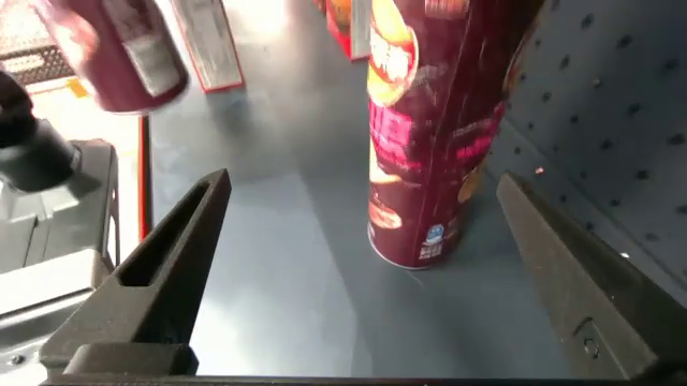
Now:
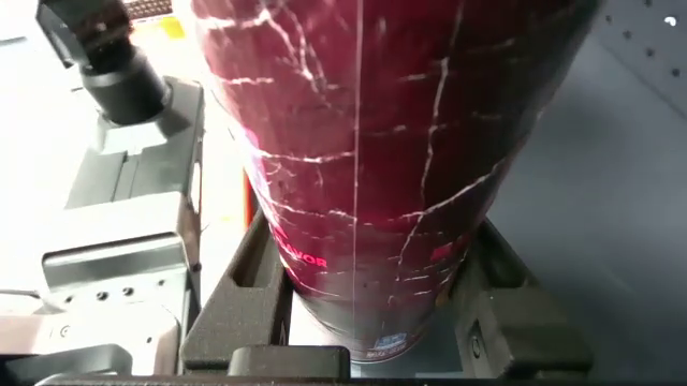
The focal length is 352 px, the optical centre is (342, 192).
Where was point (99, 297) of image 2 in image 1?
[15, 361]
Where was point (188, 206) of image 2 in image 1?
[103, 260]
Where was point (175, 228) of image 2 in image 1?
[90, 284]
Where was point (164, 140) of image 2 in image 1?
[76, 202]
